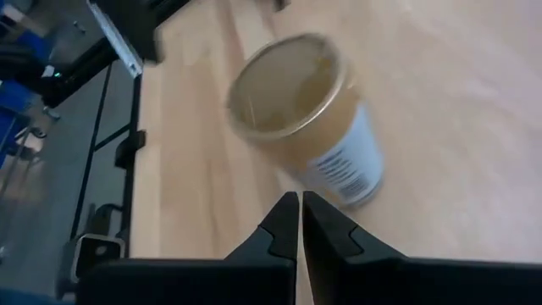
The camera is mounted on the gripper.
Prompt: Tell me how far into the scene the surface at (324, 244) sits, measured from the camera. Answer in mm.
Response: Maybe 70 mm.

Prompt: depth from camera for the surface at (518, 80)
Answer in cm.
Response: About 17.6 cm from the camera.

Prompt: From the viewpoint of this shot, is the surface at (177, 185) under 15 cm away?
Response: No

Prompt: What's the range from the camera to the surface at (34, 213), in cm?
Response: Looks like 238.9 cm.

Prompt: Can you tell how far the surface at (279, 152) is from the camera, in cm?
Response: Around 12.0 cm.

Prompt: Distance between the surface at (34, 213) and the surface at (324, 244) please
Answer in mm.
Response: Straight line: 3179 mm.

